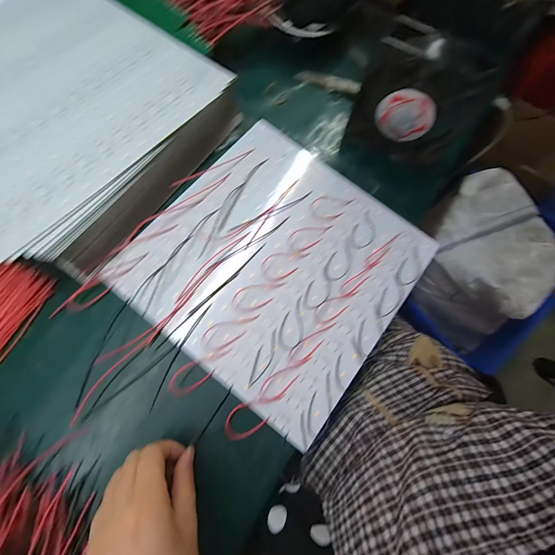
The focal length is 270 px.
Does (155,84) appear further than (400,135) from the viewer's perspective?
No

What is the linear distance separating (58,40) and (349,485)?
1.838 feet

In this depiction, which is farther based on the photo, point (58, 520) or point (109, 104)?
point (109, 104)

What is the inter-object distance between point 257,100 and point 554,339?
136.1 cm

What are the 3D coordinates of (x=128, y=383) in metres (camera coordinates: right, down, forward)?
(-0.147, 0.104, 0.270)

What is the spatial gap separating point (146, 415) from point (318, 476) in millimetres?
212

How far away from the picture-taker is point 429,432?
0.784 feet

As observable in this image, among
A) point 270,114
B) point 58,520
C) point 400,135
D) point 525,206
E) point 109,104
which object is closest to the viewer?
point 58,520

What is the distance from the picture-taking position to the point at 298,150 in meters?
0.357

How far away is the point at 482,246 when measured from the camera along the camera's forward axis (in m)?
0.676

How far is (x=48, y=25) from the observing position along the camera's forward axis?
314 mm

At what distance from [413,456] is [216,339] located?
7.90 inches

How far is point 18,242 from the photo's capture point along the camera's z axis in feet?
0.772

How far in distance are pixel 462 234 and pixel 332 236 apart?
540 millimetres

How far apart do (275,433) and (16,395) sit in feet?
0.814

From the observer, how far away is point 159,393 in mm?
269

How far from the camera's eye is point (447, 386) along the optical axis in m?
0.339

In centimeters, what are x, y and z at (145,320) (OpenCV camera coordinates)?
(-13.6, 4.5, 28.3)

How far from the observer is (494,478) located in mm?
196

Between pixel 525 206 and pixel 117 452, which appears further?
pixel 525 206

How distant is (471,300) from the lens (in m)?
0.751

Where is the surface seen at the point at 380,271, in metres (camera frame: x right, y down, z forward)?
(0.120, -0.007, 0.321)

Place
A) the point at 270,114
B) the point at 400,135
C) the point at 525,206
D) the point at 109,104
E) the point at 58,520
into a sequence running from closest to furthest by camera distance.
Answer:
the point at 58,520 → the point at 109,104 → the point at 400,135 → the point at 270,114 → the point at 525,206
